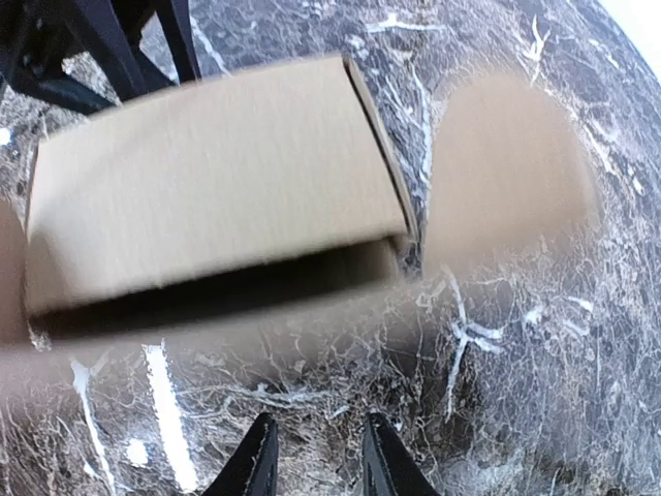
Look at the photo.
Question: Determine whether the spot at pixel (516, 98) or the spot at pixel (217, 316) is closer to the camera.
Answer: The spot at pixel (217, 316).

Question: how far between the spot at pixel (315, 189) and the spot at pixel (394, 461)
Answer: Around 6.5 cm.

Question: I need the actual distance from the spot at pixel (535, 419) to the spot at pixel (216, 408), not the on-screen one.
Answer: Around 17.8 cm.

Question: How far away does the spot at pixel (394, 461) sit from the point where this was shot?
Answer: Around 6.7 cm.

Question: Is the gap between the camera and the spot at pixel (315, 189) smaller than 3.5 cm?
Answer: No.

